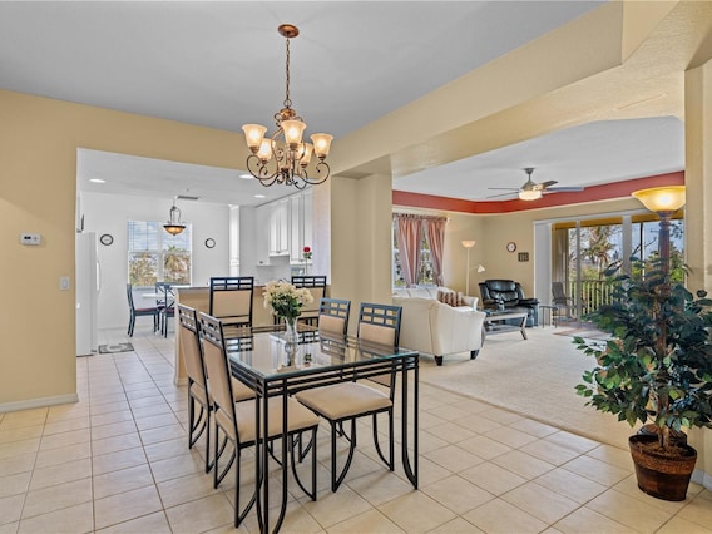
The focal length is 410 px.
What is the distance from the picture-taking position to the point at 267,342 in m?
2.78

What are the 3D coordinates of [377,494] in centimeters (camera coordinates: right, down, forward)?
(12, 124, 225)

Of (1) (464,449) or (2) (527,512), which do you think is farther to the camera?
(1) (464,449)

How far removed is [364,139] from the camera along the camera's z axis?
4.47 metres

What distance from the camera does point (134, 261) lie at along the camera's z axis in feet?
27.6

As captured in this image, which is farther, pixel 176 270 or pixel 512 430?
pixel 176 270

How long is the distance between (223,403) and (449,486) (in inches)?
52.9

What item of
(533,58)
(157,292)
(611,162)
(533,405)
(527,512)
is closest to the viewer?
(527,512)

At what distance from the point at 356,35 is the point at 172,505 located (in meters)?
2.95

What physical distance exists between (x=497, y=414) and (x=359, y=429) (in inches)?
47.9

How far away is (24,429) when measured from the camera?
10.3 feet

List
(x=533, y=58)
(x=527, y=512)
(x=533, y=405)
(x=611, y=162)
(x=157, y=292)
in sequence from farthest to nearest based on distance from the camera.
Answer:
(x=157, y=292), (x=611, y=162), (x=533, y=405), (x=533, y=58), (x=527, y=512)

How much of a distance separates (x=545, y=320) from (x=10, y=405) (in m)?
8.59

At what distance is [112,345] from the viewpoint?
6.36 meters

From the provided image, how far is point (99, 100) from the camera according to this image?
3726 mm

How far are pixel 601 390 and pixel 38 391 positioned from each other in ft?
14.4

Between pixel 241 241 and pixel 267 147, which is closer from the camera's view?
pixel 267 147

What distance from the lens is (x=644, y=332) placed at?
2.21 metres

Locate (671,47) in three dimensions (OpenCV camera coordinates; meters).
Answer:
(1.61, -1.12, 2.10)

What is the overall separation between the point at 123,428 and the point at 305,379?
1.99 meters

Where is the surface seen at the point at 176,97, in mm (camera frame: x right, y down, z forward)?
(-1586, -1497, 3641)

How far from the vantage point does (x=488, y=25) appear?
257cm

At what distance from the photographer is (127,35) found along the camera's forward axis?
2.68 meters
